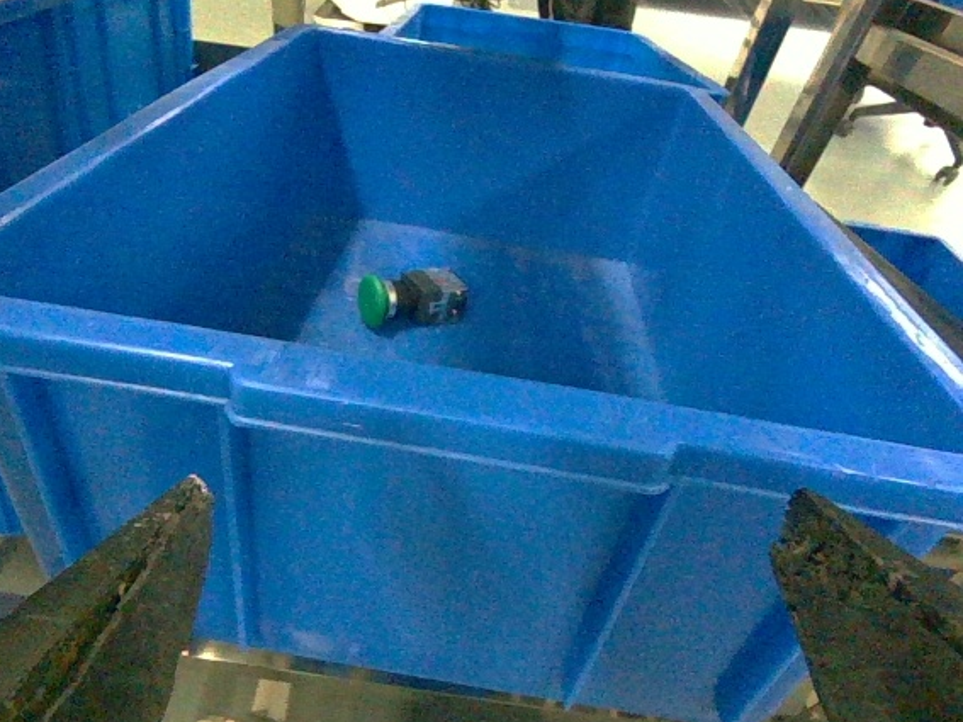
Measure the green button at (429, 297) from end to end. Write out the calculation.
Actual size ≈ 8.2 cm
Edges: (359, 305), (467, 293)
Size in the image = sqrt((467 - 359)^2 + (305 - 293)^2) = 109 px
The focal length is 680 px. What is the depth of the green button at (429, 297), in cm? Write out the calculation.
Depth = focal length * actual size / size in the image = 680 * 8.2 / 109 = 51.2 cm
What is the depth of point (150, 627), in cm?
8.2
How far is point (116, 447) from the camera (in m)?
0.218
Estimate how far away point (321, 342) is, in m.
0.481
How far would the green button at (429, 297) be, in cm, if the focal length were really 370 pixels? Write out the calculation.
Depth = focal length * actual size / size in the image = 370 * 8.2 / 109 = 27.8 cm
